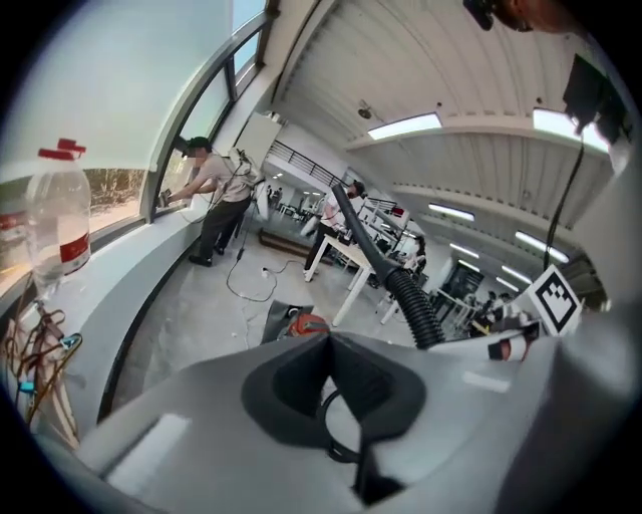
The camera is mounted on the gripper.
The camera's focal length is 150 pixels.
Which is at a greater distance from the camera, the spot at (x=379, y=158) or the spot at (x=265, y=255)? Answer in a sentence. The spot at (x=379, y=158), it's more distant.
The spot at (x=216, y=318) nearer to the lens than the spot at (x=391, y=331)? Yep
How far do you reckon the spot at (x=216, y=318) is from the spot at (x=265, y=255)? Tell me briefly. Around 1.55m.
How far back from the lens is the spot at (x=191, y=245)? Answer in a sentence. It's roughly 1.45m from the lens.
